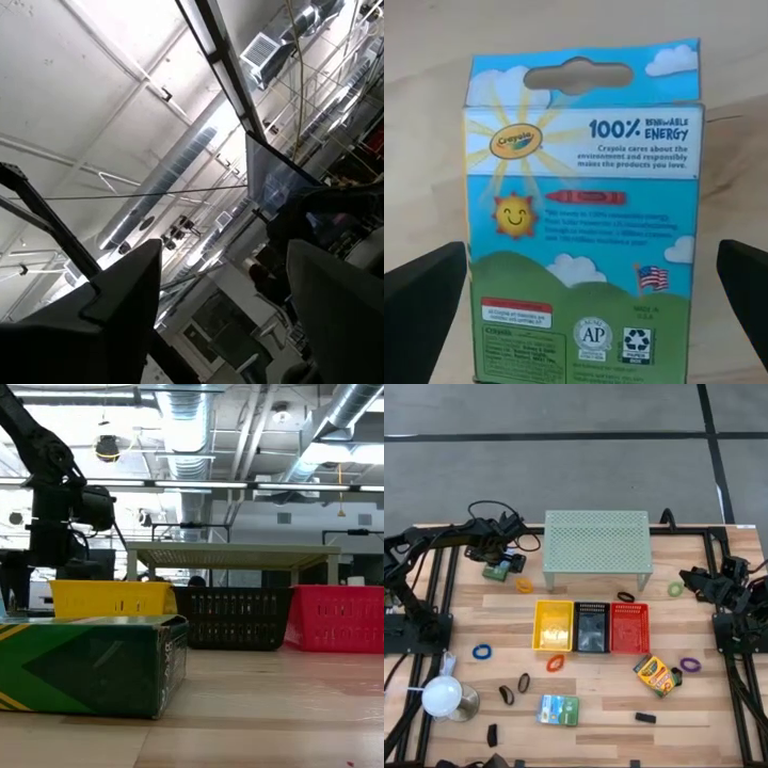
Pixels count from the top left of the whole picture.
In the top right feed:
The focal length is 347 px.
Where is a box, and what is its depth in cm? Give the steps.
Location: (583, 214)
Opposite edges: (467, 212), (697, 212)
Apparent size = 697 - 467 = 230 px
Actual size ≈ 6.4 cm
Depth = focal length × actual size / apparent size = 347 × 6.4 / 230 = 9.7 cm
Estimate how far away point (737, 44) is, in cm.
12.0
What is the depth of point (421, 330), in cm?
8.0
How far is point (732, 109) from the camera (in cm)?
12.4
